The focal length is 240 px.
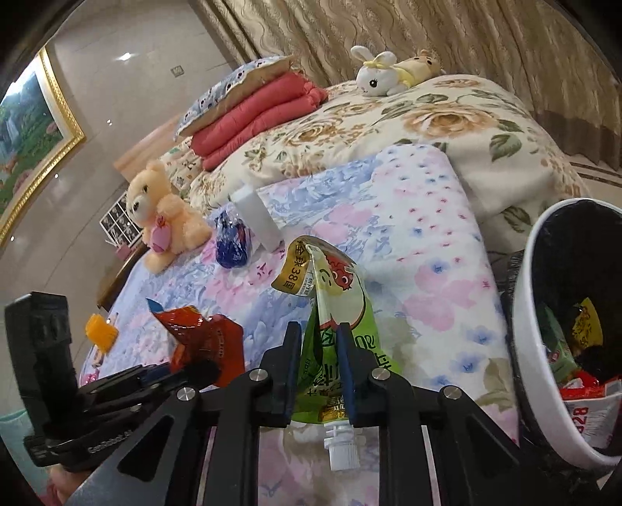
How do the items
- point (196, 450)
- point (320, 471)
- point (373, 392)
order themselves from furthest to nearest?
point (320, 471) > point (373, 392) > point (196, 450)

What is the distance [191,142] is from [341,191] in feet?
2.942

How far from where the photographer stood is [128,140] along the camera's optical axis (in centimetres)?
92.2

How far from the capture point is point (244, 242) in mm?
301

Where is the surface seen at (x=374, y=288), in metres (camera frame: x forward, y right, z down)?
(0.185, 0.046, 0.017)

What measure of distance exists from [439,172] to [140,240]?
1.209 meters

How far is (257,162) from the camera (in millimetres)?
615

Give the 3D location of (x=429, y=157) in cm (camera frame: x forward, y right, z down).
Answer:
(28.3, 15.9, -15.4)

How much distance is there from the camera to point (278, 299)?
0.225 meters

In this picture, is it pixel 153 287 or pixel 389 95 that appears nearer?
pixel 153 287

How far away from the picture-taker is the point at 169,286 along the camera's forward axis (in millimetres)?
380

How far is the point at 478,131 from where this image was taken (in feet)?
0.875

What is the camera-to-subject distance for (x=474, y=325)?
12.7 cm

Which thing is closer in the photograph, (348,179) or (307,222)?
(307,222)

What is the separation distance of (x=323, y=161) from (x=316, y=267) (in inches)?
15.38

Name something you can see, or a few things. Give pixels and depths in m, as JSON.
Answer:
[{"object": "green pouch", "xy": [334, 311], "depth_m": 0.125}]

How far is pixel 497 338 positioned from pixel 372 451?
10.1cm

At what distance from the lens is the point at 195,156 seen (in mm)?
1052
